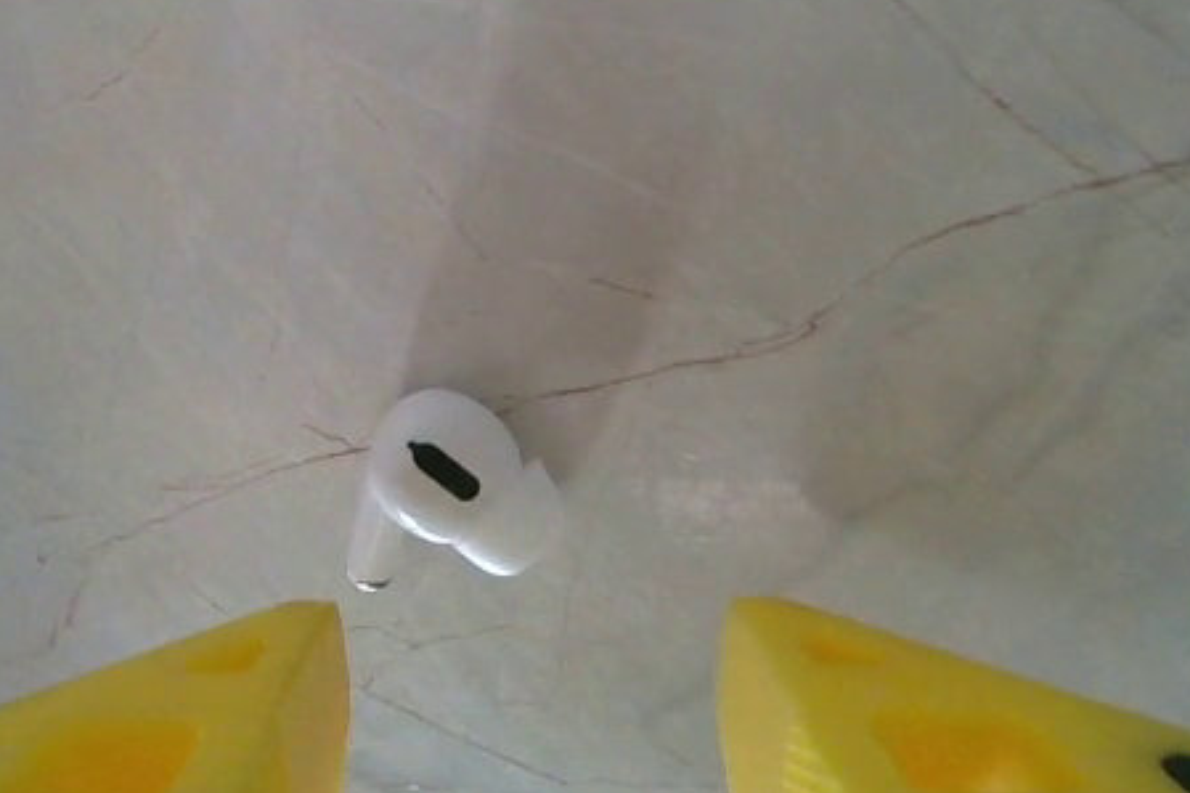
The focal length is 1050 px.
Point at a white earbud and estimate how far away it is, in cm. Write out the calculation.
Pixel: (451, 481)
Opposite edges: (437, 392), (456, 550)
Apparent span = sqrt((456 - 437)^2 + (550 - 392)^2) = 159 px
Physical span ≈ 1.8 cm
Depth = focal length * physical span / apparent span = 1050 * 1.8 / 159 = 11.9 cm
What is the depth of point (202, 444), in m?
0.143
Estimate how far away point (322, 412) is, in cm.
13.0
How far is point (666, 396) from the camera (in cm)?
10.7
